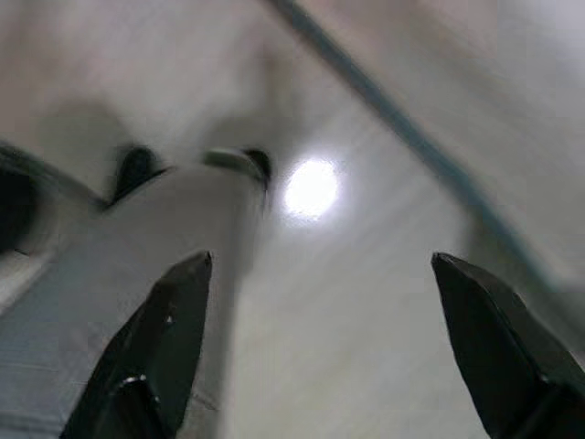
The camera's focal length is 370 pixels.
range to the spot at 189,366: 3.5 inches
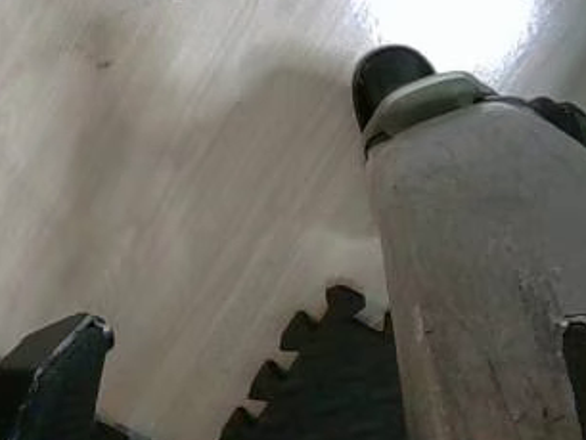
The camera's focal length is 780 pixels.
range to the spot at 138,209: 23.8 inches
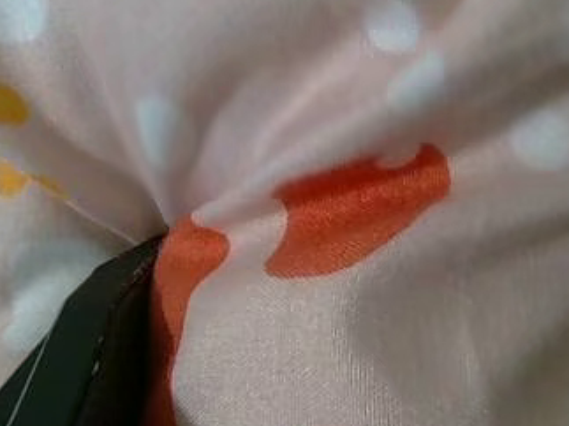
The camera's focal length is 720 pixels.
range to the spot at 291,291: 3.0 inches
